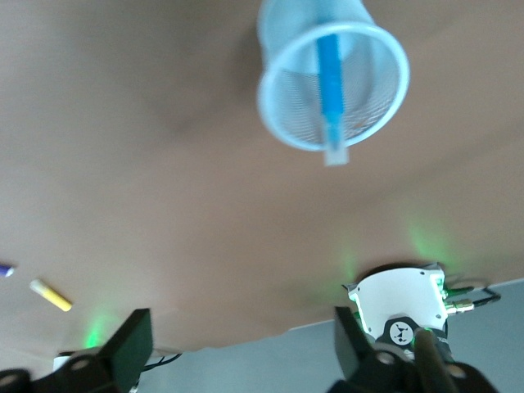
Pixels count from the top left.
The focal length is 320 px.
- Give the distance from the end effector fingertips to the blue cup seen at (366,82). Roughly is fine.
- ~18 cm
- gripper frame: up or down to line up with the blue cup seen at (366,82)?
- up
